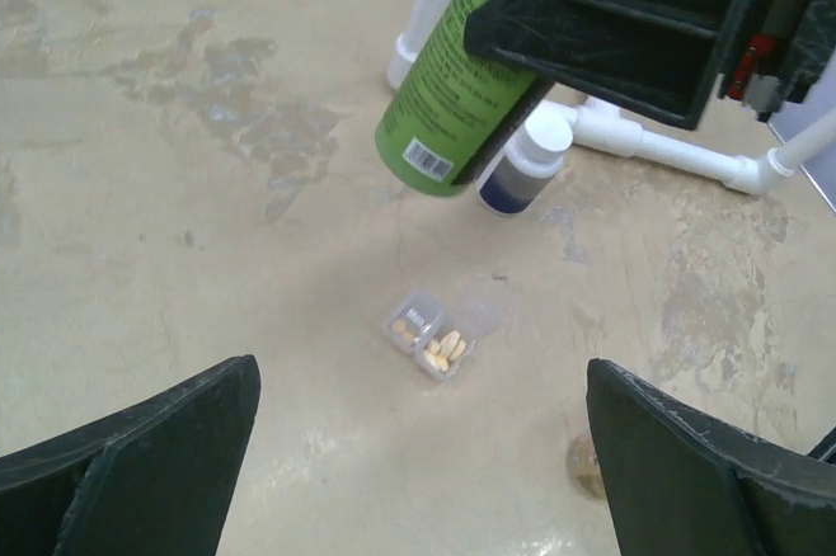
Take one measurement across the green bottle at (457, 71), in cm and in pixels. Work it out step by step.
True size: about 4.2 cm
Opposite edges: (422, 50), (516, 107)
Size in pixels = sqrt((516 - 422)^2 + (107 - 50)^2) = 110 px
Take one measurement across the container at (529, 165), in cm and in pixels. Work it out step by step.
True size: about 9.2 cm
Opposite edges: (489, 207), (564, 119)
Size in pixels = sqrt((564 - 489)^2 + (207 - 119)^2) = 116 px
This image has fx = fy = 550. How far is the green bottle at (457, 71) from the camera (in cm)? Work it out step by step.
Depth = focal length * true size / size in pixels = 550 * 4.2 / 110 = 21.0 cm
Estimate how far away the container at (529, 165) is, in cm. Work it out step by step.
Depth = focal length * true size / size in pixels = 550 * 9.2 / 116 = 43.6 cm
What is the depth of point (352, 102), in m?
0.460
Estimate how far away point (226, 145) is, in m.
0.408
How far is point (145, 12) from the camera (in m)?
0.431
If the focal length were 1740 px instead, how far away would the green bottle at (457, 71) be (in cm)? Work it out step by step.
Depth = focal length * true size / size in pixels = 1740 * 4.2 / 110 = 66.4 cm
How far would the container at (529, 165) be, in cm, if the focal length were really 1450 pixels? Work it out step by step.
Depth = focal length * true size / size in pixels = 1450 * 9.2 / 116 = 115.0 cm
